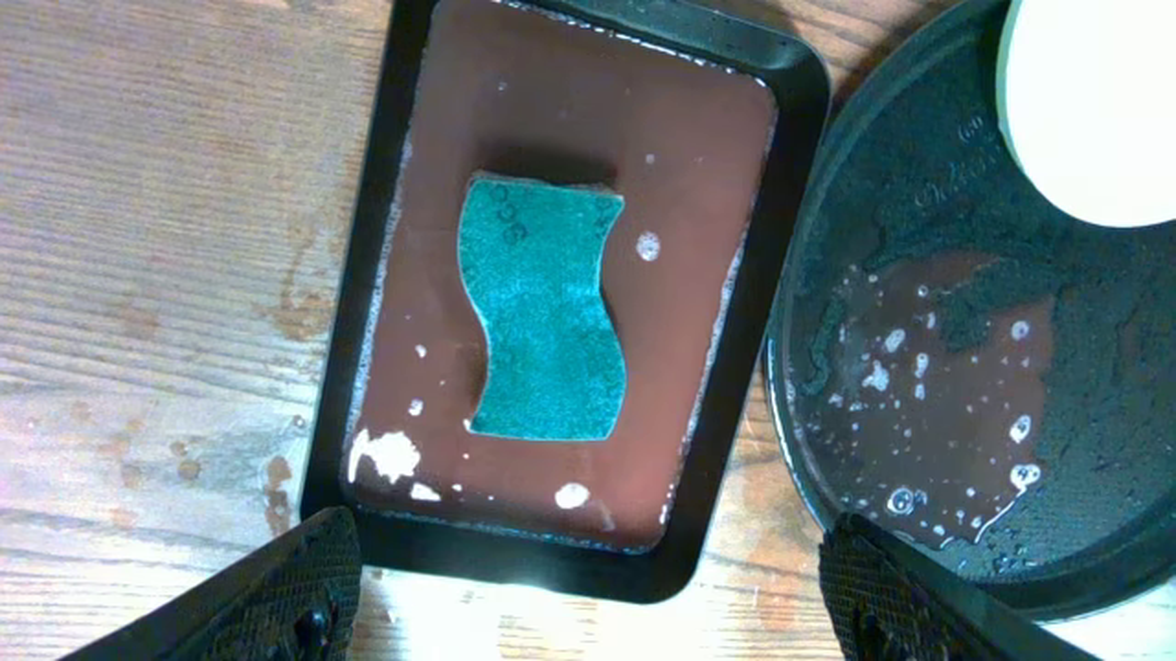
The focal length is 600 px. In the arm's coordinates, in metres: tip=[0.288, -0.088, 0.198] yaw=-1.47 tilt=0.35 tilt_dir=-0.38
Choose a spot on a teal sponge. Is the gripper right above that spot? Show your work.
Teal sponge: at (542, 302)
Where the gripper would land: (523, 349)
Error right in the picture ≈ 0.008 m
Error up in the picture ≈ 0.022 m
Picture right, in the arm's axes = (cos(yaw), sin(yaw)) = (cos(-1.47), sin(-1.47)) = (0.101, -0.995)
Picture up, in the arm's axes = (-sin(yaw), cos(yaw)) = (0.995, 0.101)
Move = error right * picture right + error up * picture up = 0.008 * (0.101, -0.995) + 0.022 * (0.995, 0.101) = (0.023, -0.006) m
New position = tip + move = (0.288, -0.088) + (0.023, -0.006) = (0.311, -0.094) m
Distance to move = sqrt(0.023^2 + (-0.006)^2) = 0.024 m
Lined up (within 0.02 m)? 0.024 >= 0.02, so no
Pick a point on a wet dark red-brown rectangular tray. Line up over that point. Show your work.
Wet dark red-brown rectangular tray: at (715, 184)
Where the gripper would land: (523, 349)
Error right in the picture ≈ 0.097 m
Error up in the picture ≈ 0.079 m
Picture right, in the arm's axes = (cos(yaw), sin(yaw)) = (cos(-1.47), sin(-1.47)) = (0.101, -0.995)
Picture up, in the arm's axes = (-sin(yaw), cos(yaw)) = (0.995, 0.101)
Move = error right * picture right + error up * picture up = 0.097 * (0.101, -0.995) + 0.079 * (0.995, 0.101) = (0.088, -0.089) m
New position = tip + move = (0.288, -0.088) + (0.088, -0.089) = (0.376, -0.177) m
Distance to move = sqrt(0.088^2 + (-0.089)^2) = 0.125 m
Lined up to begin with (within 0.02 m)? 0.125 >= 0.02, so no
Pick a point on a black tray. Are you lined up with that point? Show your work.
Black tray: at (794, 114)
Where the gripper would land: (523, 349)
Error right in the picture ≈ 0.133 m
Error up in the picture ≈ 0.112 m
Picture right, in the arm's axes = (cos(yaw), sin(yaw)) = (cos(-1.47), sin(-1.47)) = (0.101, -0.995)
Picture up, in the arm's axes = (-sin(yaw), cos(yaw)) = (0.995, 0.101)
Move = error right * picture right + error up * picture up = 0.133 * (0.101, -0.995) + 0.112 * (0.995, 0.101) = (0.125, -0.121) m
New position = tip + move = (0.288, -0.088) + (0.125, -0.121) = (0.413, -0.209) m
Distance to move = sqrt(0.125^2 + (-0.121)^2) = 0.174 m
Lined up (within 0.02 m)? 0.174 >= 0.02, so no
